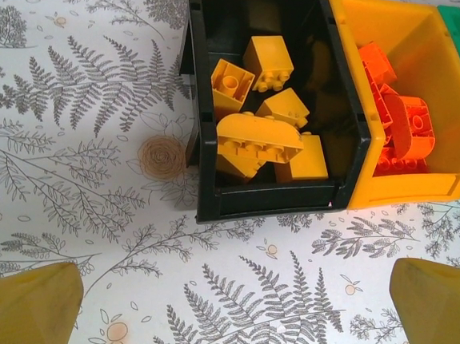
Checking alignment with the black bin at pixel column 275, row 201: does the arm go left or right?
right
Relative to the hand, does the yellow-orange bin at pixel column 404, row 188 fall on the left or right?
right
How far does the TCP still need to travel forward to reach the level of the black bin at pixel column 275, row 201, in centimetres?
12 centimetres
The yellow-orange bin at pixel column 404, row 188: how far in front of the fingers, along the direction the hand points, in centimetres?
15 centimetres
